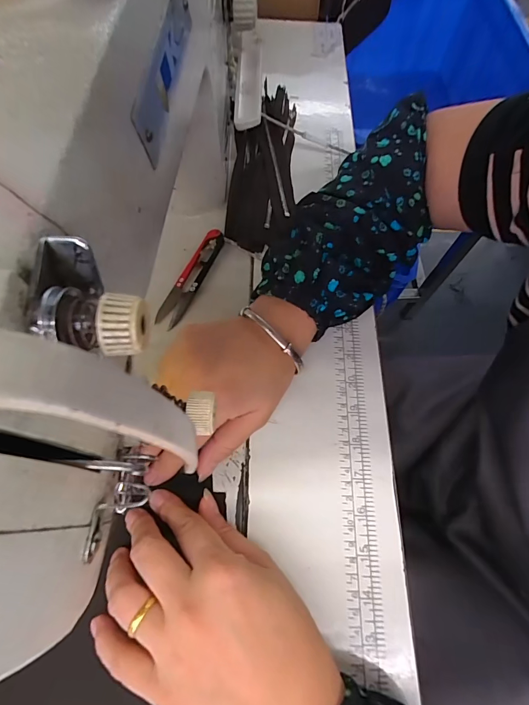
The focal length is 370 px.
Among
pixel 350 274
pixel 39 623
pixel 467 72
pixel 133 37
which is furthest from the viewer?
pixel 467 72

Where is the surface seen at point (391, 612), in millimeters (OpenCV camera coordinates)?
(85, 173, 245)

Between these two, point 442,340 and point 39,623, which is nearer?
point 39,623

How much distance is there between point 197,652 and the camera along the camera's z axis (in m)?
0.183

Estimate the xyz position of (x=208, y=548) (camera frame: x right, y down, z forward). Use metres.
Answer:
(-0.032, 0.113, 0.211)

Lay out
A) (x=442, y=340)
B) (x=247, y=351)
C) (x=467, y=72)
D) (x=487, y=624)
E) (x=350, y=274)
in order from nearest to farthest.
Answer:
1. (x=247, y=351)
2. (x=350, y=274)
3. (x=487, y=624)
4. (x=467, y=72)
5. (x=442, y=340)

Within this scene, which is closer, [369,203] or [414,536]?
[369,203]

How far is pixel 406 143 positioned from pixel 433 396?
0.963 ft

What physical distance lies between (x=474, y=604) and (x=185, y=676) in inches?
11.27

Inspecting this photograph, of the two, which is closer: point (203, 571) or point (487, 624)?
point (203, 571)

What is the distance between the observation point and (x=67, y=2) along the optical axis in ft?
0.383

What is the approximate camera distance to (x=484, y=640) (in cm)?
32.6

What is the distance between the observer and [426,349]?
1.126 metres

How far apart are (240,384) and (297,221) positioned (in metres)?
0.155

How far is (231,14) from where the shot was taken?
288 millimetres

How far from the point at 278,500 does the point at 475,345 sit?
3.319 feet

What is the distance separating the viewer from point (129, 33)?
0.450 feet

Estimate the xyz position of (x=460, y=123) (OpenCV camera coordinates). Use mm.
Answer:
(164, -191, 308)

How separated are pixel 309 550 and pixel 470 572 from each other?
20.1 centimetres

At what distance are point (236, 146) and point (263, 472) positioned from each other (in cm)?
33.6

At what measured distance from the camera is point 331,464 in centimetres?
28.2

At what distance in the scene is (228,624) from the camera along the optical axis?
0.187 m

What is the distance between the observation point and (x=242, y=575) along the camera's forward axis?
7.88 inches
